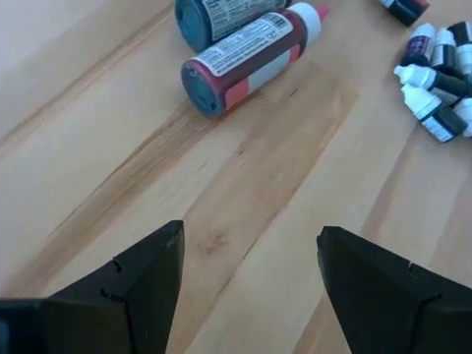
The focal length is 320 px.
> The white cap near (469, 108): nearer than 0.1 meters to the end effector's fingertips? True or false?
false
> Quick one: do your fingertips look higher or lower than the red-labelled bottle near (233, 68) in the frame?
lower
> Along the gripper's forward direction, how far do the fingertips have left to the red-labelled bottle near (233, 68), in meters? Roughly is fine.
approximately 0.08 meters
